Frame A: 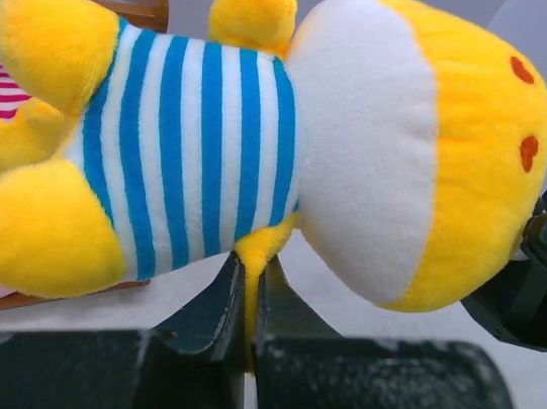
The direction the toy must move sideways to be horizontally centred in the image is left.
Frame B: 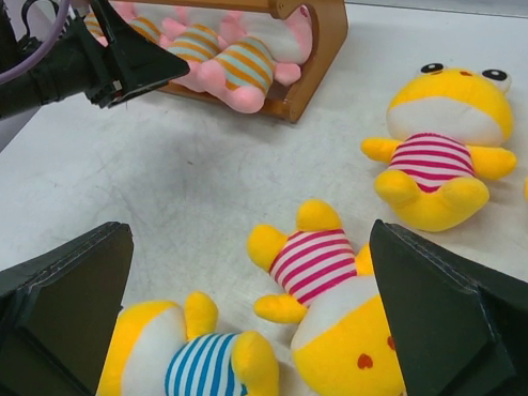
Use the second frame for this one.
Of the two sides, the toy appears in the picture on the right.
